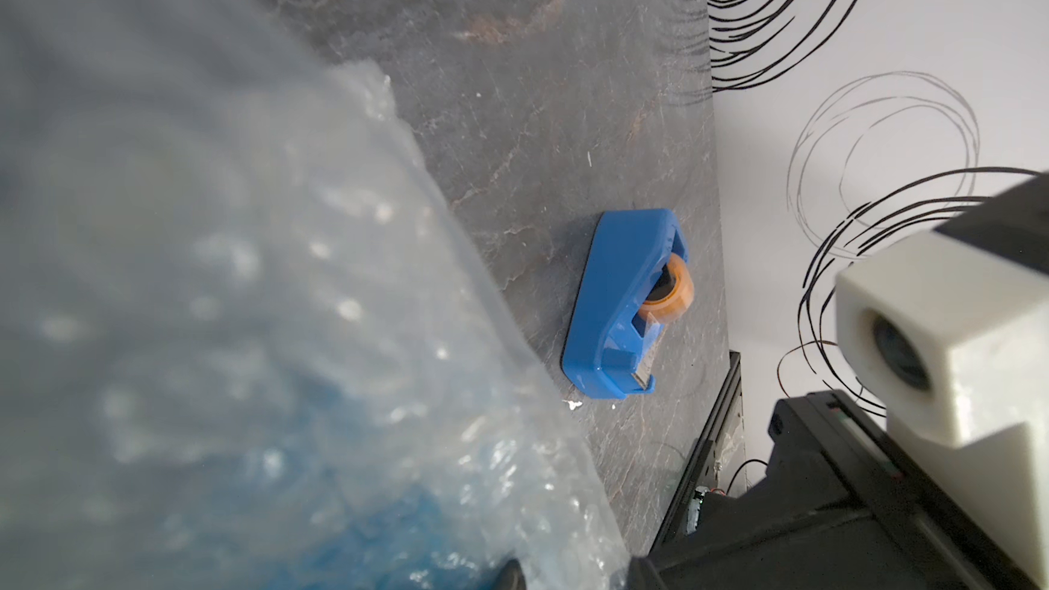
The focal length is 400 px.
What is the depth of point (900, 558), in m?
0.106
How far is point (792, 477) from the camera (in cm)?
12.9
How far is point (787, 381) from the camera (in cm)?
65.5
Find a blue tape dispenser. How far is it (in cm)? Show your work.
Pixel: (619, 304)
Opposite edges: (607, 399), (659, 209)
Apparent size = √((659 − 607)² + (399 − 209)²) = 197 px
True size ≈ 11.8 cm
Distance from the camera = focal length × true size ÷ apparent size = 400 × 11.8 ÷ 197 = 24.0 cm
